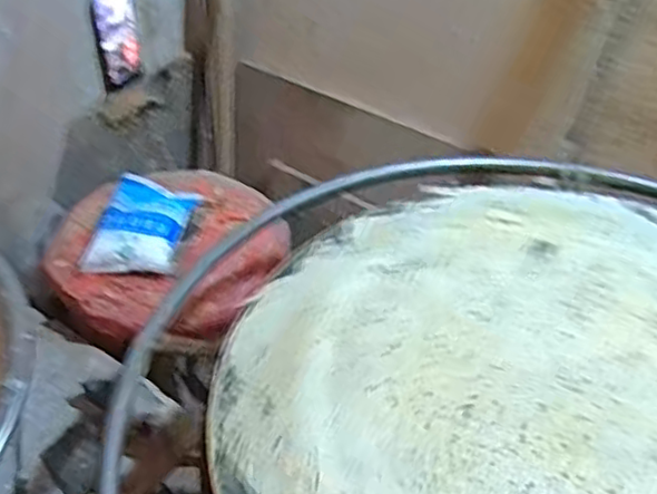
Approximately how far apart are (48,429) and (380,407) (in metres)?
0.439

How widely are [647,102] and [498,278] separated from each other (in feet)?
1.371

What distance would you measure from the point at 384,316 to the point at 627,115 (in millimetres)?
530

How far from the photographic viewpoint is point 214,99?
4.550 feet

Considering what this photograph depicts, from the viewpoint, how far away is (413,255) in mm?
761

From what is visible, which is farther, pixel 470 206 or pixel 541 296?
pixel 470 206

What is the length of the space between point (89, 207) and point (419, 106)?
54.9 cm

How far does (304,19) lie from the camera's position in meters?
1.289

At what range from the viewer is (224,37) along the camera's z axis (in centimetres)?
133.0

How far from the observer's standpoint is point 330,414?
60.1 centimetres

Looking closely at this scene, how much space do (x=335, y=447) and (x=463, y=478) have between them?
10.1cm

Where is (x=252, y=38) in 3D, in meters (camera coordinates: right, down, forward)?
(-0.137, -0.359, 1.330)

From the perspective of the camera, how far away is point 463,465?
0.569m

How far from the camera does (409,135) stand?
4.147 feet

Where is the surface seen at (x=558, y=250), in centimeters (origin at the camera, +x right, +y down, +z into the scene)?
(23.3, 0.7, 77.9)

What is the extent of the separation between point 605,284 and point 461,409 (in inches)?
8.87

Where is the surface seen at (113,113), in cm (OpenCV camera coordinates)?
(-36.0, -21.8, 122.7)

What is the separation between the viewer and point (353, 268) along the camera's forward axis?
0.742 metres

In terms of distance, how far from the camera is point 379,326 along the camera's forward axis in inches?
26.88
